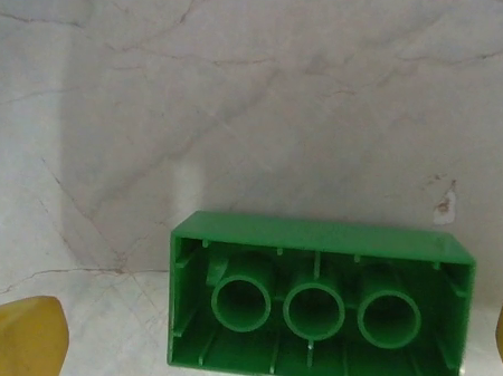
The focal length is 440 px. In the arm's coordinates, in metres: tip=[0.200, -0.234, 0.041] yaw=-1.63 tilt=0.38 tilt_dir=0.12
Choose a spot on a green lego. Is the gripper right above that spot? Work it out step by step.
Green lego: pixel (316, 305)
Going straight down, the gripper lands at: (281, 314)
Offset right in the image ≈ 0.008 m
Offset up in the image ≈ -0.002 m
Image right, in the arm's axes = (cos(yaw), sin(yaw)) = (cos(-1.63), sin(-1.63)) = (-0.059, -0.998)
Image up, in the arm's axes = (-sin(yaw), cos(yaw)) = (0.998, -0.059)
Move = offset right × image right + offset up × image up = 0.008 × (-0.059, -0.998) + (-0.002) × (0.998, -0.059) = (-0.002, -0.008) m
Goal = tip + move = (0.200, -0.234) + (-0.002, -0.008) = (0.198, -0.242) m
Length of the move = √((-0.002)² + (-0.008)²) = 0.008 m
Lined up (within 0.02 m)? 0.008 < 0.02, so yes
